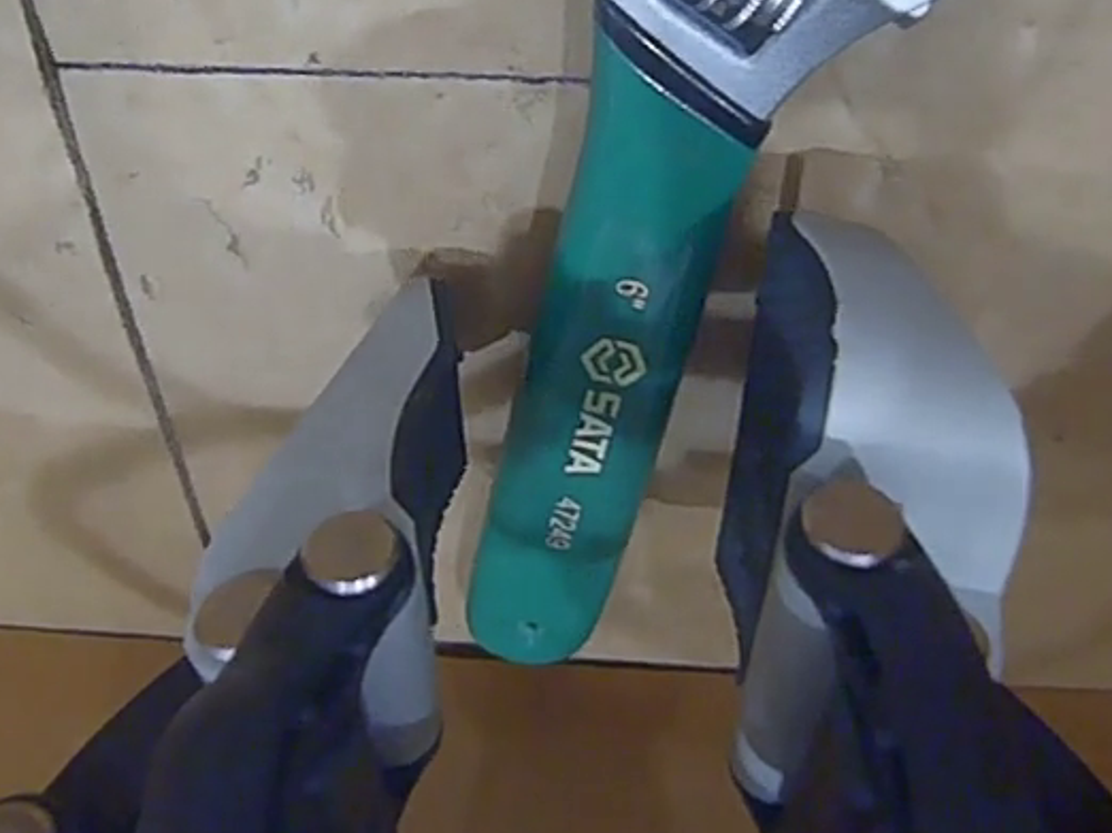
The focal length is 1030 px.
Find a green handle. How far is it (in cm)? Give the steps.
Pixel: (610, 354)
Edges: (532, 340), (681, 374)
Size in pixels = sqrt((681 - 532)^2 + (374 - 340)^2) = 153 px
Real size: about 1.8 cm
Distance = focal length * real size / size in pixels = 1030 * 1.8 / 153 = 12.1 cm
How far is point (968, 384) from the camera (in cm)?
10.1
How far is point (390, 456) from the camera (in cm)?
10.0
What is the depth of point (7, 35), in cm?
10.9
